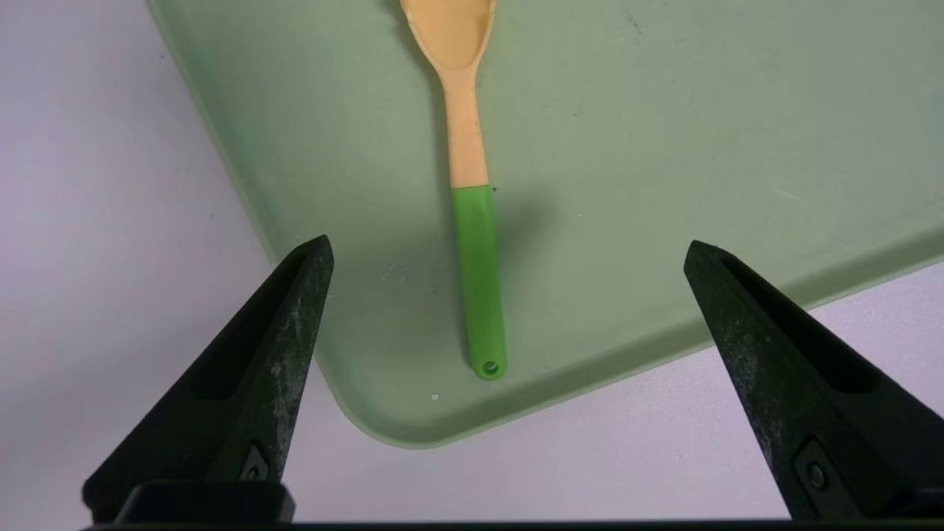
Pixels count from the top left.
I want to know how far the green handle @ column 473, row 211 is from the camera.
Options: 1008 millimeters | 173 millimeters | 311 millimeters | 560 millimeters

173 millimeters

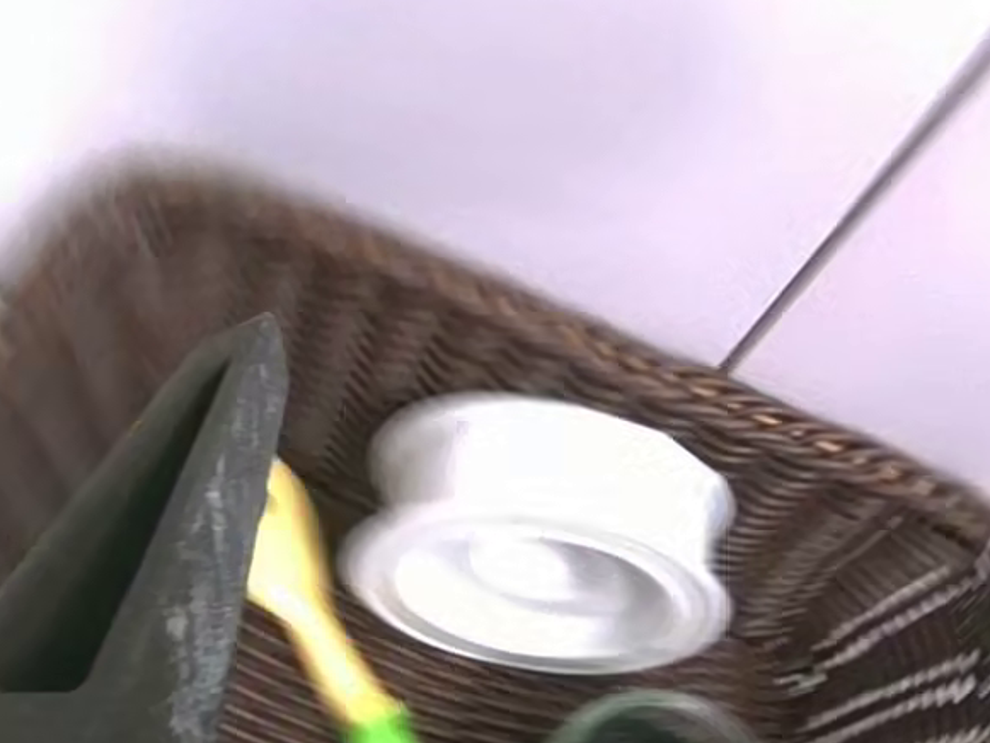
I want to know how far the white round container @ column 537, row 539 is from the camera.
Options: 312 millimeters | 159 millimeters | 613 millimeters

312 millimeters

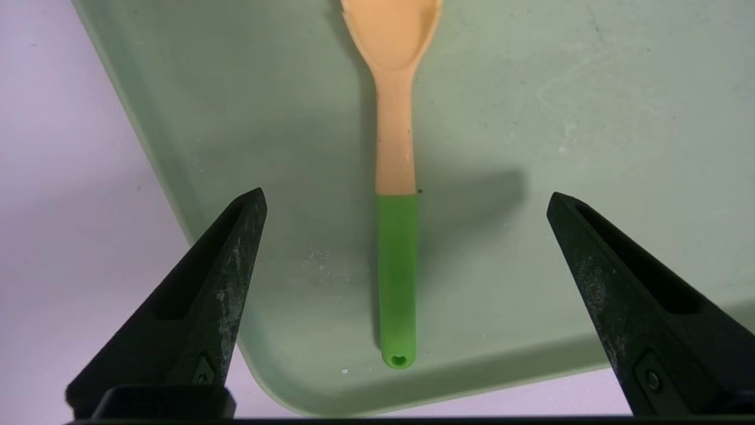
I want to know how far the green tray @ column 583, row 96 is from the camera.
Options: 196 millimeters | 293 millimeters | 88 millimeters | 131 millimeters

131 millimeters

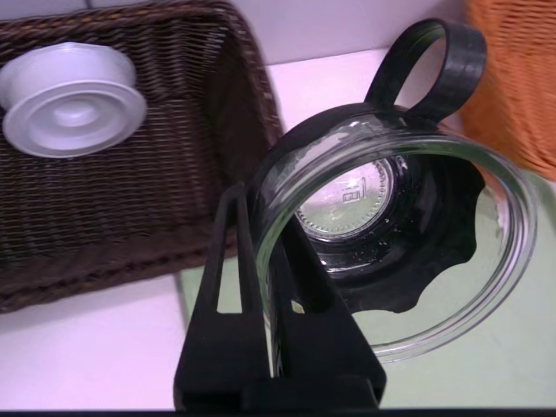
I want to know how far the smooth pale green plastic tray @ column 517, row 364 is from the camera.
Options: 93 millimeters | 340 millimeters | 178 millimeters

340 millimeters

